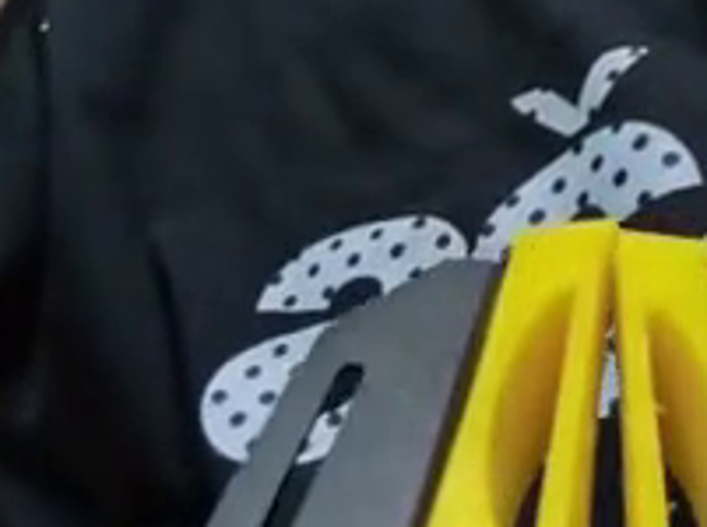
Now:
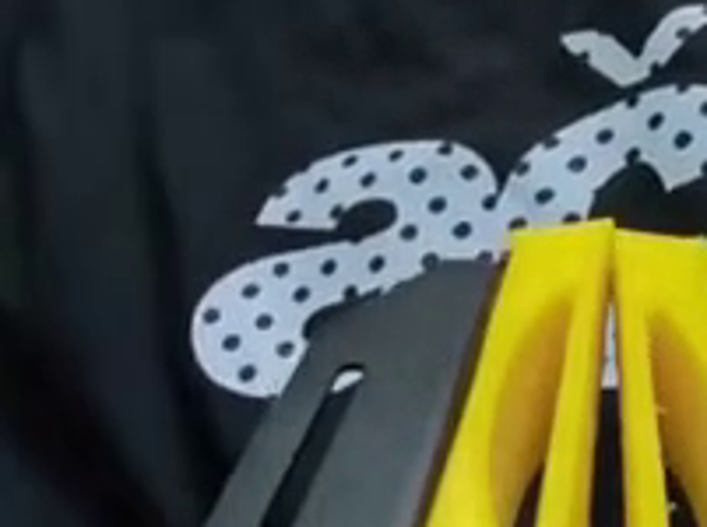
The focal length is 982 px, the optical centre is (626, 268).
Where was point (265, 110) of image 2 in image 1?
[256, 207]
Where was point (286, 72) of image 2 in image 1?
[271, 169]
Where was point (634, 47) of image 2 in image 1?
[574, 97]
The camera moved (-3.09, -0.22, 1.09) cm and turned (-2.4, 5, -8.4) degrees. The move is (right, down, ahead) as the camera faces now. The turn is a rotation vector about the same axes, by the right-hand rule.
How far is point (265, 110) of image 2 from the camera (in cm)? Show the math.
In image 1: (256, 207)
Lens distortion: too large to triangulate
Depth ≈ 26.0 cm
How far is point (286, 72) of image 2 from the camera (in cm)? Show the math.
In image 1: (271, 169)
Lens distortion: too large to triangulate
Depth ≈ 26.5 cm
